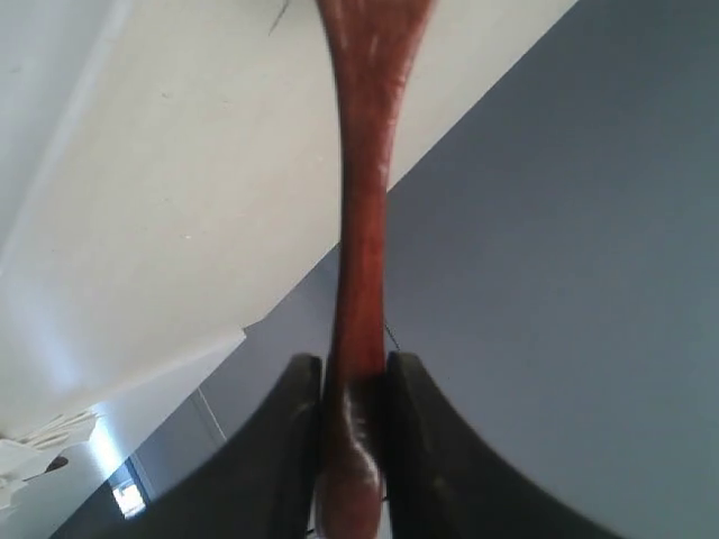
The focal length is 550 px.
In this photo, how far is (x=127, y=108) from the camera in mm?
256

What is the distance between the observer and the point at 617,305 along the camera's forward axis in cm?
75.7

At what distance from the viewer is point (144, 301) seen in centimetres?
47.3

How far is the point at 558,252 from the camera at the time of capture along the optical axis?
2.584 ft

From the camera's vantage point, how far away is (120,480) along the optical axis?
1163mm

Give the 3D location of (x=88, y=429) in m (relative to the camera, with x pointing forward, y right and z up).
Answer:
(0.670, -0.323, -0.220)

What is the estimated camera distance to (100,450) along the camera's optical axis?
35.73 inches

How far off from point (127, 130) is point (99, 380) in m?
0.404

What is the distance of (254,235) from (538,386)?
573 mm

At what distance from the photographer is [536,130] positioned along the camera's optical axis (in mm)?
756

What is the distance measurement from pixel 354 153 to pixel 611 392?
0.811 metres

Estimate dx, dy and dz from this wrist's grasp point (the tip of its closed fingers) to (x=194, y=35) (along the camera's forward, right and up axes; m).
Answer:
(0.121, -0.070, 0.123)

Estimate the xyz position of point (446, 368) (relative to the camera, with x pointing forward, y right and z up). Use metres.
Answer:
(0.967, 0.154, -0.214)

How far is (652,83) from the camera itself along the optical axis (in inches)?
25.89

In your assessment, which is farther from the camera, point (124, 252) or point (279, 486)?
point (124, 252)

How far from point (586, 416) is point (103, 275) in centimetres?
71.2

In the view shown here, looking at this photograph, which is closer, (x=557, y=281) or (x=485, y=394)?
(x=557, y=281)

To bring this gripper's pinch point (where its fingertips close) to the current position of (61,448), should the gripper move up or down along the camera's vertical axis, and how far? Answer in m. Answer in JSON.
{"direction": "down", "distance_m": 0.198}

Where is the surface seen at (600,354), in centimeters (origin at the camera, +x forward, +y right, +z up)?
(78.9, 34.3, -15.3)

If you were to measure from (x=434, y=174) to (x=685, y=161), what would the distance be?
34.5cm

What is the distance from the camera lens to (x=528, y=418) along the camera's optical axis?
88.6 cm

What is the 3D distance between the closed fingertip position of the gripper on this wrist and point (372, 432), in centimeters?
1.8

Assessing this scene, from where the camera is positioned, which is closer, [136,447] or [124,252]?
[124,252]

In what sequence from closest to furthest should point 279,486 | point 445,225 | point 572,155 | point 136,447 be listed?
point 279,486 < point 572,155 < point 445,225 < point 136,447

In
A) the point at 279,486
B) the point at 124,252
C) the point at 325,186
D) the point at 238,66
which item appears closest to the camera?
the point at 279,486

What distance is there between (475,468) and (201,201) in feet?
1.088

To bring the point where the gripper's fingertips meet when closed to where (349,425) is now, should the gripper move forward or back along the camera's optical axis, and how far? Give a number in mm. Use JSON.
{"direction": "back", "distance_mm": 19}
